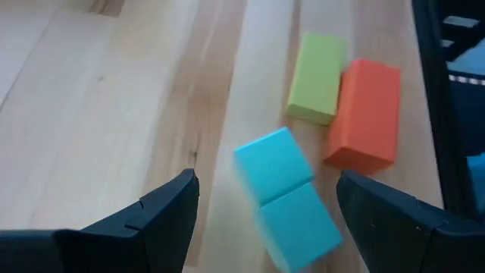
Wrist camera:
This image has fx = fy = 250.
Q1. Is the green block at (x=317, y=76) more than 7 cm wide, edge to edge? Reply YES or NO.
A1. NO.

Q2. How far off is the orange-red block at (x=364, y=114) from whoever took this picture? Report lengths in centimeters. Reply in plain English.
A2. I'd say 13.9 cm.

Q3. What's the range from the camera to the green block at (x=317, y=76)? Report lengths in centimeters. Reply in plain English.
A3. Roughly 16.2 cm.

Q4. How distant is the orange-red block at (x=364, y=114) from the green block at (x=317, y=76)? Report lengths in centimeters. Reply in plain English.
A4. Best guess: 4.1 cm.

